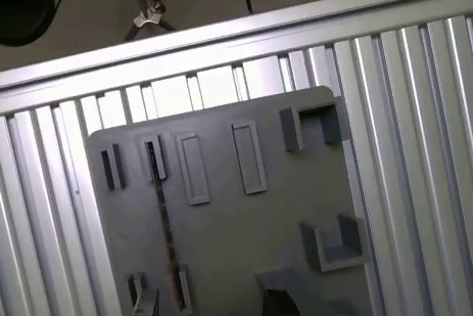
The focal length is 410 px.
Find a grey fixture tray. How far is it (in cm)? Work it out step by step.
Location: (251, 173)
Endpoints: (110, 258), (352, 212)
Apparent span = √((352 − 110)² + (258 − 212)²) = 246 px
True span ≈ 20.5 cm
Depth = focal length × true span / apparent span = 410 × 20.5 / 246 = 34.2 cm
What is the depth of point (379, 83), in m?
0.338
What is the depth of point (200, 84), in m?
0.340
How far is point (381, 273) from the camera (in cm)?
34.3
